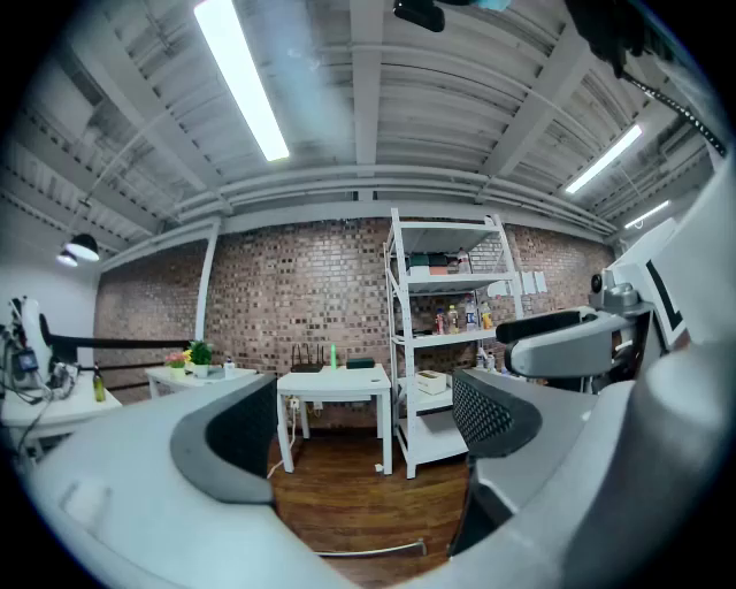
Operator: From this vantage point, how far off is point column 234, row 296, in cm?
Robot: ~171.8cm
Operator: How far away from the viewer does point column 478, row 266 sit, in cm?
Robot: ~198.9cm
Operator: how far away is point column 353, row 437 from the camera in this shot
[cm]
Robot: ~143.2cm
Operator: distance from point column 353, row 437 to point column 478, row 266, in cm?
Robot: ~243.1cm
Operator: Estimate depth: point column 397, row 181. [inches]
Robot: ~67.4in
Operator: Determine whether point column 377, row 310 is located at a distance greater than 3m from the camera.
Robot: No
